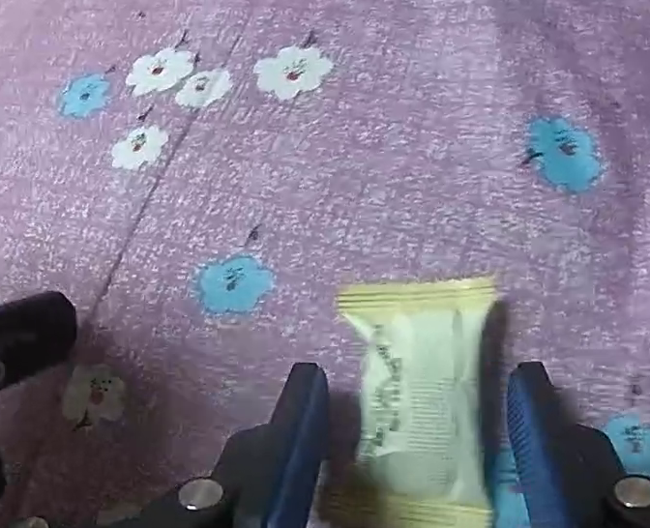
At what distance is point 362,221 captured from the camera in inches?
6.04

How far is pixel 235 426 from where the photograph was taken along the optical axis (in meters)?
0.136

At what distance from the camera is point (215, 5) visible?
208mm

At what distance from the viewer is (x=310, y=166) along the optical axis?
165 millimetres

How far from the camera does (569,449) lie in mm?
86

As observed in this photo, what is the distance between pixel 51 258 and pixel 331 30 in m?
0.117

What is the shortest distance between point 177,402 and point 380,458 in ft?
0.170

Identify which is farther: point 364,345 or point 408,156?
point 408,156

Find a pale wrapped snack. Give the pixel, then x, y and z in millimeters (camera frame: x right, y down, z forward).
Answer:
(424, 405), at (21, 31, 125)

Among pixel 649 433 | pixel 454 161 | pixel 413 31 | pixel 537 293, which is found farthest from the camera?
pixel 413 31

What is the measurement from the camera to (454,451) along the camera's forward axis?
0.392ft

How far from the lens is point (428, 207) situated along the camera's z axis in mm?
152

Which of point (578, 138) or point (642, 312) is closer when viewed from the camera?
point (642, 312)

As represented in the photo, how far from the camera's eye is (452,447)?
120mm

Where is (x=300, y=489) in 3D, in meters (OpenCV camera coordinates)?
(-0.005, 0.037, 0.092)

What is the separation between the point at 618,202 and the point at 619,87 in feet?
0.138

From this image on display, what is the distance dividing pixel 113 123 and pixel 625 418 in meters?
0.177

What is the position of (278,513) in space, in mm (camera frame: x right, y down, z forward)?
(-8, 35, 79)
